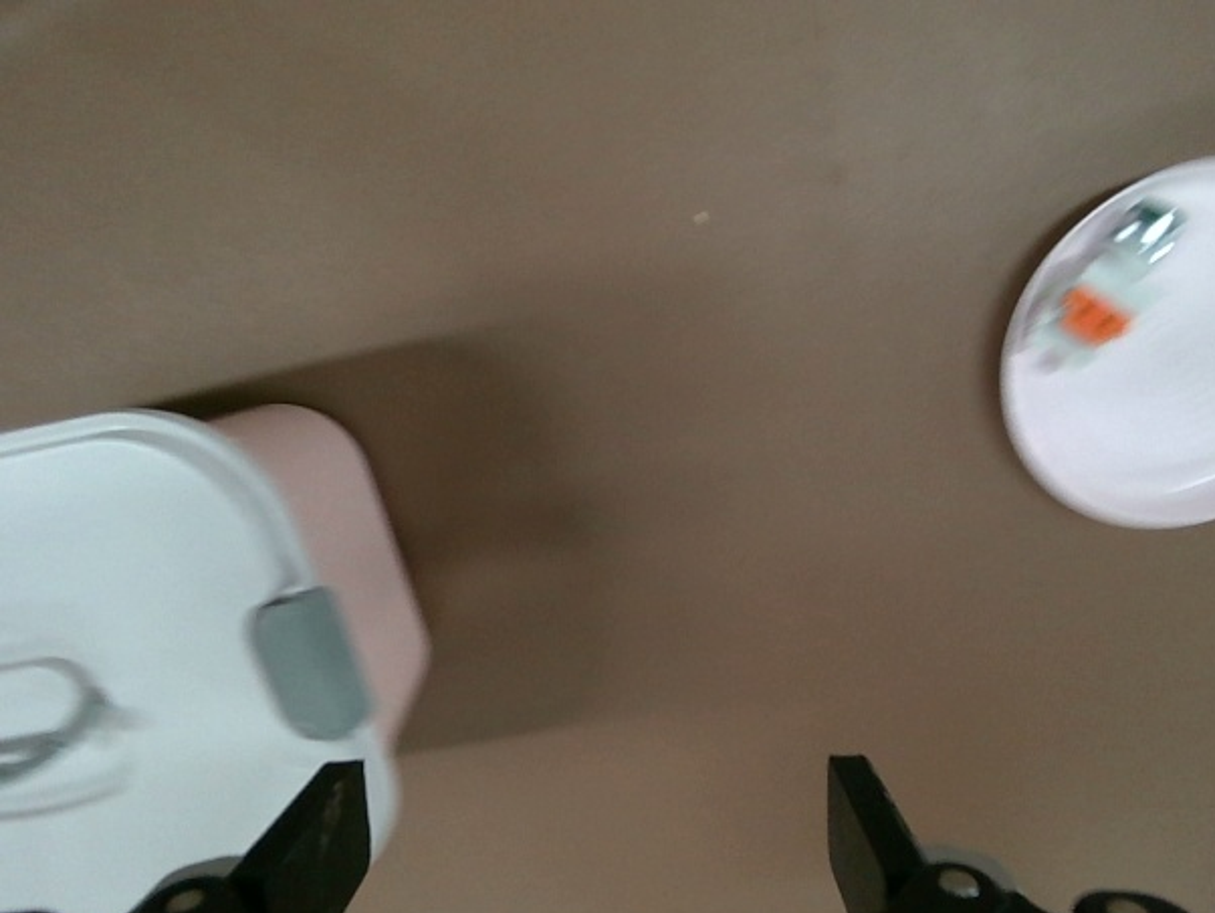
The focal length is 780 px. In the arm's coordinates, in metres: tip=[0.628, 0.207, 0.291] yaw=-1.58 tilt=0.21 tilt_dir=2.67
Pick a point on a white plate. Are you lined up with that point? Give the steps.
White plate: at (1159, 435)
Where the gripper would land: (673, 440)
Error right in the image ~ 0.265 m
Error up in the image ~ 0.004 m
Image right, in the arm's axes = (cos(yaw), sin(yaw)) = (cos(-1.58), sin(-1.58)) = (-0.009, -1.000)
Image up, in the arm's axes = (-sin(yaw), cos(yaw)) = (1.000, -0.009)
Move = error right * image right + error up * image up = 0.265 * (-0.009, -1.000) + 0.004 * (1.000, -0.009) = (0.002, -0.265) m
New position = tip + move = (0.628, 0.207) + (0.002, -0.265) = (0.630, -0.058) m
Distance to move = sqrt(0.002**2 + (-0.265)**2) = 0.265 m
Lined up (within 0.02 m)? 0.265 >= 0.02, so no
